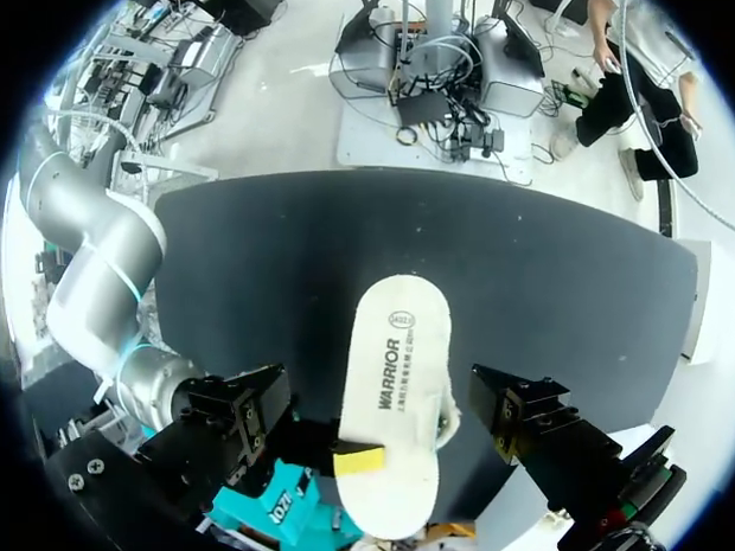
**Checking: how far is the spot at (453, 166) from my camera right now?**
Close to 33.4 inches.

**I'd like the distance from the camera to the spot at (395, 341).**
The camera is 6.3 inches from the spot at (395, 341).

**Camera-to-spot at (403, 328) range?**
That's 6.4 inches.

